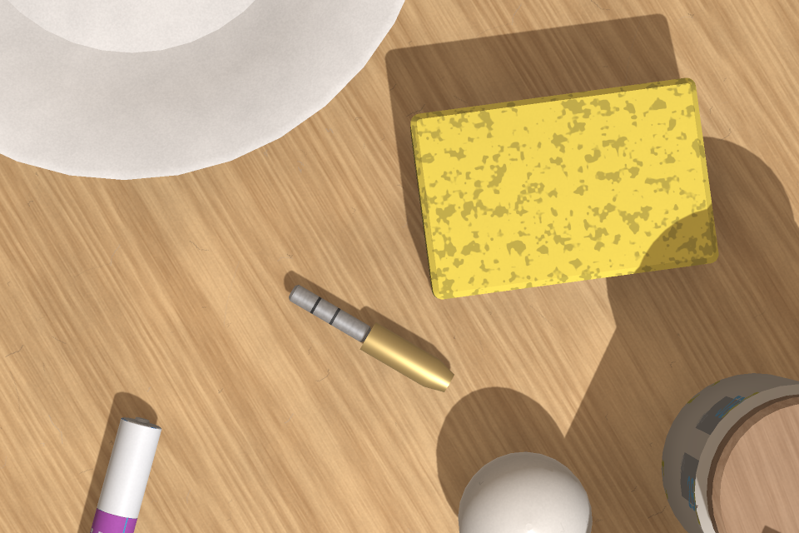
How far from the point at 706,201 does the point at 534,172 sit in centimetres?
5.7

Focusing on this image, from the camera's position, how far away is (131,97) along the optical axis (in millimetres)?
712

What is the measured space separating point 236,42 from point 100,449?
14.7 cm

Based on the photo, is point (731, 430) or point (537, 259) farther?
point (537, 259)

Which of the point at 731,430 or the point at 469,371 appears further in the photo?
the point at 469,371

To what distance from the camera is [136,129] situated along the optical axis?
0.70 m

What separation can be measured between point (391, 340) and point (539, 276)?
5.8cm

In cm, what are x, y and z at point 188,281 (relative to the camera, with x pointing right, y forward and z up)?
(-7.3, 72.1, -0.5)

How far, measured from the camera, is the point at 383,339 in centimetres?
71.1

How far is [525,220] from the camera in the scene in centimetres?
69.0

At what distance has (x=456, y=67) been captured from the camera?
2.369 ft

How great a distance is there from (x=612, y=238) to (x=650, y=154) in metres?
0.03

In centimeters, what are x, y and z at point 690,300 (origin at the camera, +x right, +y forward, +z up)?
(10.0, 72.1, -1.2)

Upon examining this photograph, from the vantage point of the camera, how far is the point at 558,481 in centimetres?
68.4

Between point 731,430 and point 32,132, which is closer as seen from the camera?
point 731,430

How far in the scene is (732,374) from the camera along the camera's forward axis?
721mm

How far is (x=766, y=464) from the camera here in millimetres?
613
